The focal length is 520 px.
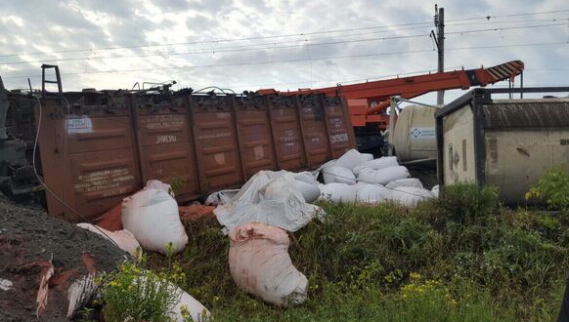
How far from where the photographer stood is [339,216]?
18.2ft

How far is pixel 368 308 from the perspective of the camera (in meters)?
3.59

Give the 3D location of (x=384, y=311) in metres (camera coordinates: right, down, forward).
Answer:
(0.62, 0.93, 3.19)

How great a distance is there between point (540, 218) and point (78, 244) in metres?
4.17

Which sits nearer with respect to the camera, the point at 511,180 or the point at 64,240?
the point at 64,240

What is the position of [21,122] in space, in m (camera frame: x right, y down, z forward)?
(-2.87, -0.42, 5.66)

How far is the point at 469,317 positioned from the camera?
3031 mm

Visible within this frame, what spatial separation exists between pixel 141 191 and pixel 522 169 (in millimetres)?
4102

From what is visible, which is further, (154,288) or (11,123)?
(11,123)

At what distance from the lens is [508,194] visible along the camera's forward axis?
5.47m

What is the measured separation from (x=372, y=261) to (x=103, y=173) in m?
3.34

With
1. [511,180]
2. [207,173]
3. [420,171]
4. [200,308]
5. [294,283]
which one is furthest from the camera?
[420,171]

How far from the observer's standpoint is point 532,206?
17.8ft

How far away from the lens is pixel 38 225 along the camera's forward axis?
393cm

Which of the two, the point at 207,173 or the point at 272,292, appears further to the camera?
the point at 207,173

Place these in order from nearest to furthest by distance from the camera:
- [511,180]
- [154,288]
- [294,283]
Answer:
[154,288], [294,283], [511,180]

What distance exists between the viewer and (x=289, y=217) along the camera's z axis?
5.23 metres

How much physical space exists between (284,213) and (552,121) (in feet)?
9.72

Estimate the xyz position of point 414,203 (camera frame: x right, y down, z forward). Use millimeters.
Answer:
(1554, 510, 6213)

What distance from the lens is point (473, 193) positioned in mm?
5086

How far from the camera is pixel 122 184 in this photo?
6.31m

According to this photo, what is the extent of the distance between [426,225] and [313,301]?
1.46m

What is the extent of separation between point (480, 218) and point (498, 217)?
18 centimetres
